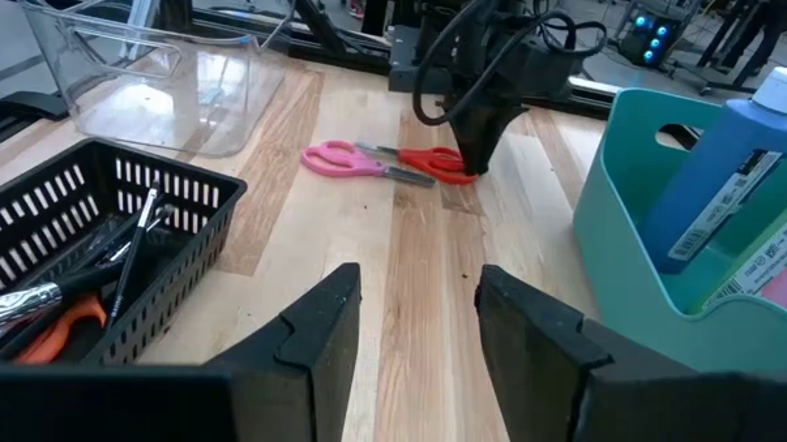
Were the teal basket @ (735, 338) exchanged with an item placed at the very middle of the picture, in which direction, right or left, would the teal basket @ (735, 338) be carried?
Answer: Left.
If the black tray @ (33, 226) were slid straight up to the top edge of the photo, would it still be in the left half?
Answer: Yes.
